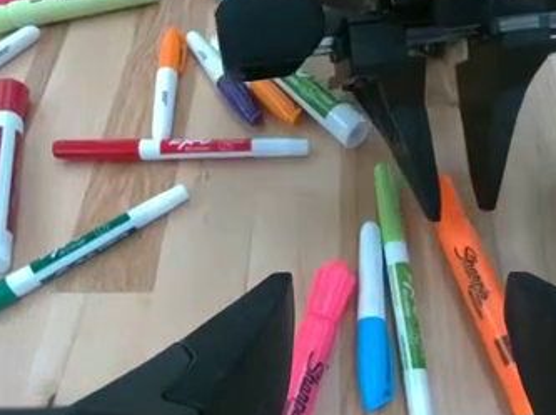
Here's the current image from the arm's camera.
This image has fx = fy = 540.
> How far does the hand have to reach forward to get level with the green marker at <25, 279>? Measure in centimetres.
12.1
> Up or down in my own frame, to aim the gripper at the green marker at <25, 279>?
down
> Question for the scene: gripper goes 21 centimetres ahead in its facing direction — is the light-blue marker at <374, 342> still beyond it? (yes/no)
no
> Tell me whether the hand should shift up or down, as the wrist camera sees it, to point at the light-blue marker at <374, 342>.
down
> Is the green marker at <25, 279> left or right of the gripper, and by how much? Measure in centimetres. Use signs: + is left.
15.8
